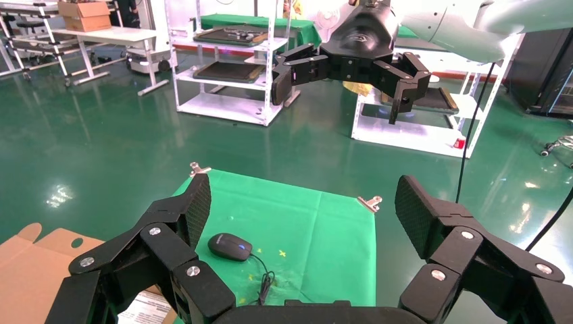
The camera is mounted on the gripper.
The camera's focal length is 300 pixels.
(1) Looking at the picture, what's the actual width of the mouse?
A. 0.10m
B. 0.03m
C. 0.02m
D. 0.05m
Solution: D
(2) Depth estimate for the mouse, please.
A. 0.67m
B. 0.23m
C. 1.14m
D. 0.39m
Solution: A
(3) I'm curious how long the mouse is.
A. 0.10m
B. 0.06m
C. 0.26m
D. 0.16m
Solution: A
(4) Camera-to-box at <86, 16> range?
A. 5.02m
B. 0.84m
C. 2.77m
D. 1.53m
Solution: C
